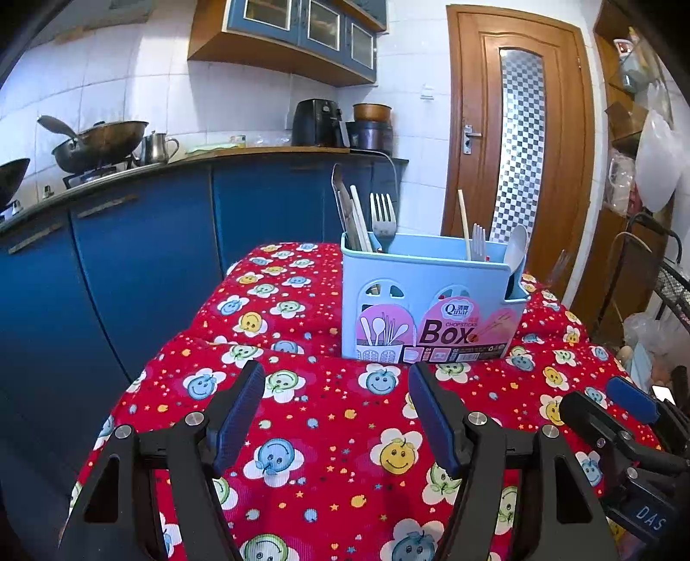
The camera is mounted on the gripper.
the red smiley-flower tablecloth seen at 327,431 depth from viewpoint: 179 mm
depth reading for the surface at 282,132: 1256 mm
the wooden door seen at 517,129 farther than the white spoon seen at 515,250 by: 754 mm
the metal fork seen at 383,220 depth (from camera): 250 mm
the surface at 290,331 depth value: 301 mm
